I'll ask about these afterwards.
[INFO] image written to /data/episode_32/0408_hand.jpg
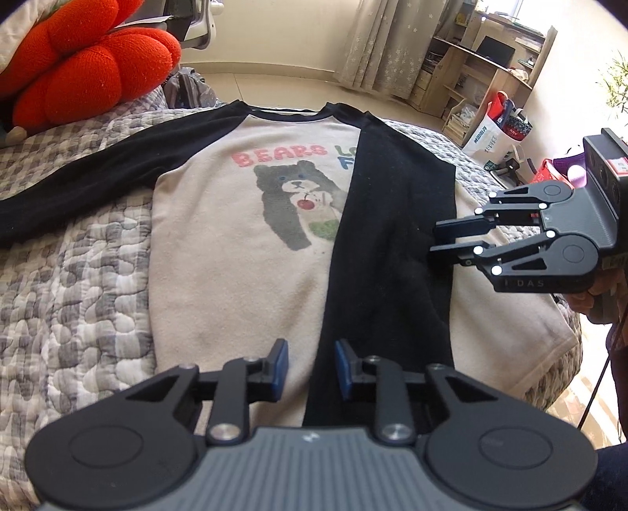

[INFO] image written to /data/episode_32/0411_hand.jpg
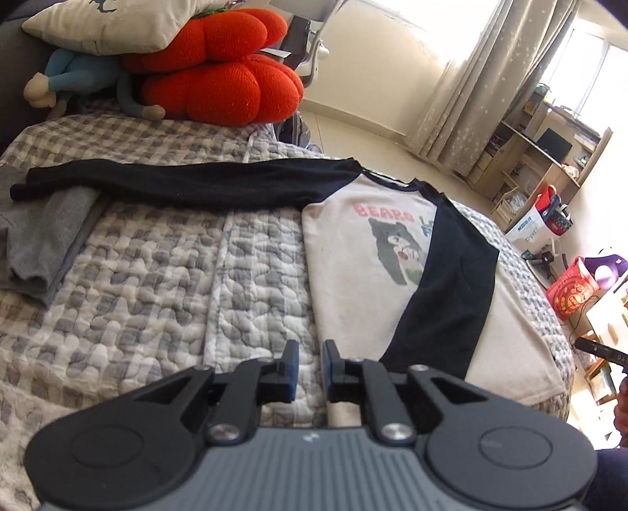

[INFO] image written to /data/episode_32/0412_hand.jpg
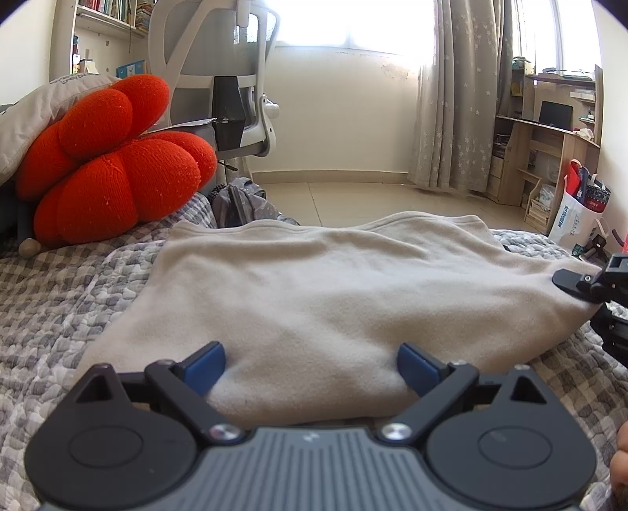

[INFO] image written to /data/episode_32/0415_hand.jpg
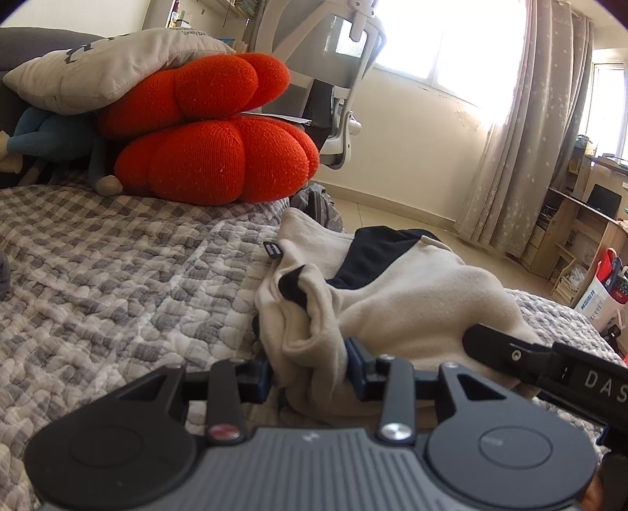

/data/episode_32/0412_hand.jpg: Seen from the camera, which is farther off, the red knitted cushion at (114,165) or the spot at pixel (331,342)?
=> The red knitted cushion at (114,165)
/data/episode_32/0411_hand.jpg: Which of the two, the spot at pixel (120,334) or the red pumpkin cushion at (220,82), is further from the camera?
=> The red pumpkin cushion at (220,82)
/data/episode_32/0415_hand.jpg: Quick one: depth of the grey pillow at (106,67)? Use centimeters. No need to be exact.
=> ~25 centimetres
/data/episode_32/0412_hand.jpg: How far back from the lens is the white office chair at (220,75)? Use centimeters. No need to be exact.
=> ~75 centimetres
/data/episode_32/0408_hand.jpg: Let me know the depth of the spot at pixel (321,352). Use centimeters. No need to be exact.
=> ~16 centimetres
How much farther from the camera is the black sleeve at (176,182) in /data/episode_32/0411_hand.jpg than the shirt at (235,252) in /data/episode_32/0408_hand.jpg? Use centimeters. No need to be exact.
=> 10 centimetres
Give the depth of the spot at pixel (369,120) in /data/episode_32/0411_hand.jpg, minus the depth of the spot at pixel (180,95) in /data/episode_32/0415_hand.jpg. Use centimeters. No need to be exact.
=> 184 centimetres
